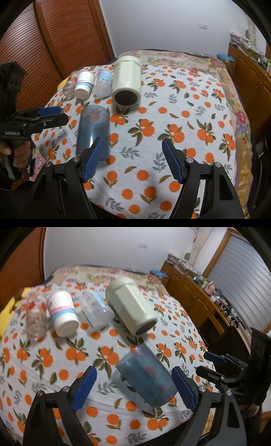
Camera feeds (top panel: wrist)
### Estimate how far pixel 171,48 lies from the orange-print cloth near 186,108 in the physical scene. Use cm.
205.1 centimetres

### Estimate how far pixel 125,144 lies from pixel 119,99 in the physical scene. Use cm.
10.4 centimetres

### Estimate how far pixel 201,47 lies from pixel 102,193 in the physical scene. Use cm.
234.2 centimetres

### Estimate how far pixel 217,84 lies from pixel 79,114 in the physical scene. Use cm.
46.5 centimetres

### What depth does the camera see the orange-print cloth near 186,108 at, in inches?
9.2 inches

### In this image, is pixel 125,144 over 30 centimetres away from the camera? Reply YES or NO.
NO

